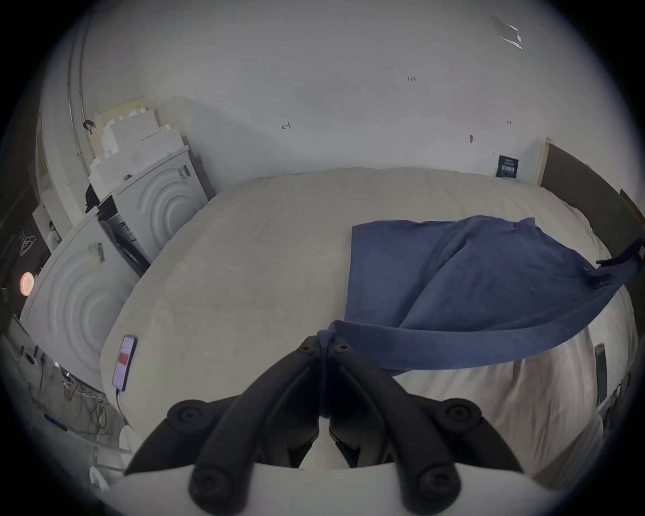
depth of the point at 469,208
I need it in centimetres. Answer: 49.1
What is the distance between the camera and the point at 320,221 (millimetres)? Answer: 535
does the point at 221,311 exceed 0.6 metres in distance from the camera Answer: no
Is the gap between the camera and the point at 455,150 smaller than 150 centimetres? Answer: yes
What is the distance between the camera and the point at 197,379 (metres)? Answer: 0.255
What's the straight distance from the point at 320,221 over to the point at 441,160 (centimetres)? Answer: 80.8
